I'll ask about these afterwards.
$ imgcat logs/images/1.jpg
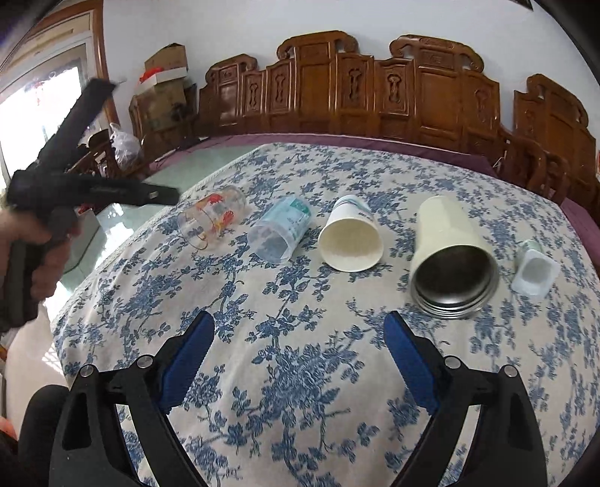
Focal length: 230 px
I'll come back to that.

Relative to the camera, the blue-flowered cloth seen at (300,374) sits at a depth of 18.0 centimetres.
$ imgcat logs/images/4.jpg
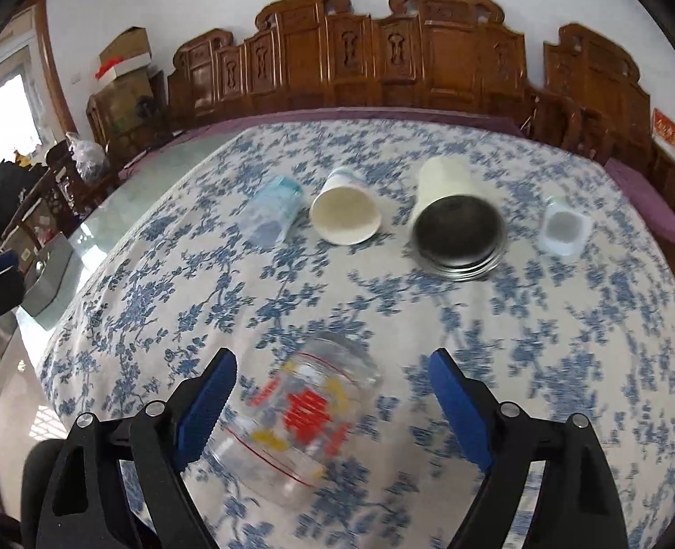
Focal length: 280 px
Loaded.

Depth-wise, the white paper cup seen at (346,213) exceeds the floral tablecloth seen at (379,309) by 4.3 centimetres.
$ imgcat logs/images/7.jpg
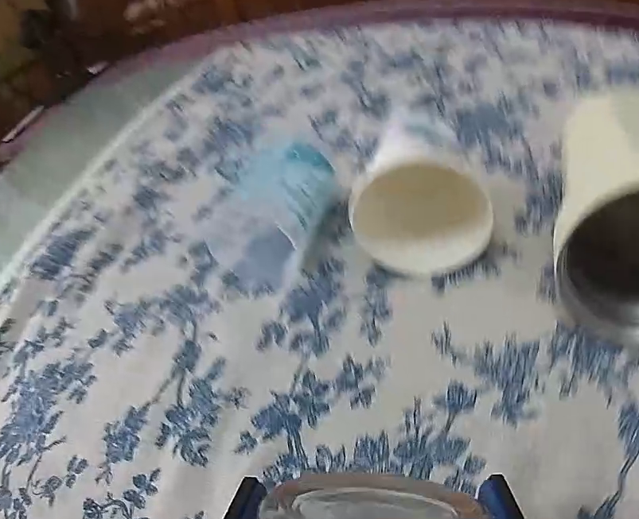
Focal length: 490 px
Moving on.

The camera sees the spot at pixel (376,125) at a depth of 40.2 centimetres.
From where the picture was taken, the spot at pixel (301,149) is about 29.8 centimetres away.
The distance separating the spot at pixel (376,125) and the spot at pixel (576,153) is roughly 20.8 centimetres.
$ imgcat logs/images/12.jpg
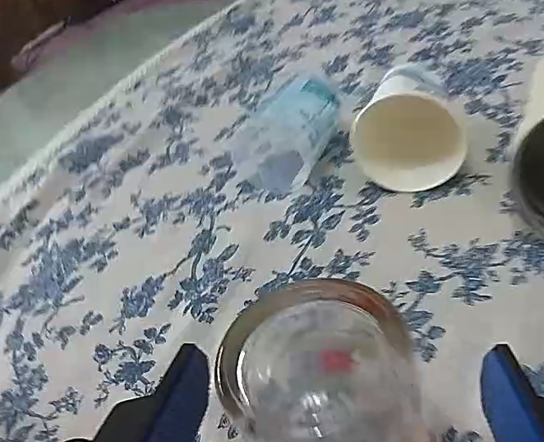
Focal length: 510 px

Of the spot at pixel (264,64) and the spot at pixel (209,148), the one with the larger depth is the spot at pixel (264,64).
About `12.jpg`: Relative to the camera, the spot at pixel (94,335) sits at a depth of 30.3 centimetres.
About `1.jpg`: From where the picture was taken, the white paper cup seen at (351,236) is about 24.3 centimetres away.
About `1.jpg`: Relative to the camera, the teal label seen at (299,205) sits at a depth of 29.1 centimetres.
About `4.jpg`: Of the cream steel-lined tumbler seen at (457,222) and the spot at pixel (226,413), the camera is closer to the spot at pixel (226,413).
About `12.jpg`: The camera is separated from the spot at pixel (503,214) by 28.5 centimetres.
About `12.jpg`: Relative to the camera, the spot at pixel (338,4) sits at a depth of 65.4 centimetres.
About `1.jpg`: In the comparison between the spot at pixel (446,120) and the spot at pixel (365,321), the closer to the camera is the spot at pixel (365,321).
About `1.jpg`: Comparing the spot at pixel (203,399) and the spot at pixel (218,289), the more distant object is the spot at pixel (218,289).
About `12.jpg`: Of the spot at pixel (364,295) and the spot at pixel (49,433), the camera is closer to the spot at pixel (364,295).
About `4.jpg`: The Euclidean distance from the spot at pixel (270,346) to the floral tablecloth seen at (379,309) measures 10.0 centimetres.
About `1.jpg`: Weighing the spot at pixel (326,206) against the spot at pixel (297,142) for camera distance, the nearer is the spot at pixel (326,206).
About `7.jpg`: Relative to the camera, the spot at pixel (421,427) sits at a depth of 19.9 centimetres.
